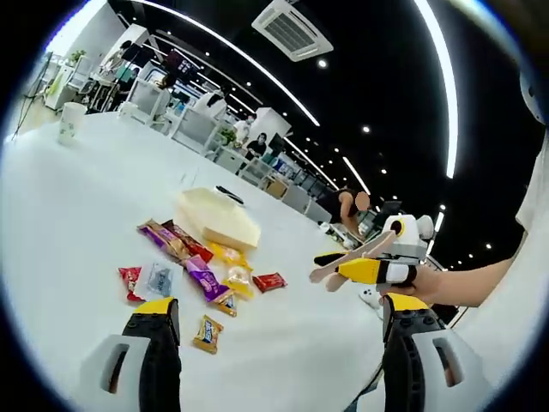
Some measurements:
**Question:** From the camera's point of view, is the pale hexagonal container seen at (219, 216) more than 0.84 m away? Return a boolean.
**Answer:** false

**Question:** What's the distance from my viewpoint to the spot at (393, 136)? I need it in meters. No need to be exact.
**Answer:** ~2.8 m

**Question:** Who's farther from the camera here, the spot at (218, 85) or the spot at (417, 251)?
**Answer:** the spot at (218, 85)

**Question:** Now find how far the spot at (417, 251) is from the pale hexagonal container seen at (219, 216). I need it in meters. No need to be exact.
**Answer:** ~0.4 m

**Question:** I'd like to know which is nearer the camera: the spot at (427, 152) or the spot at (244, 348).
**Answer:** the spot at (244, 348)

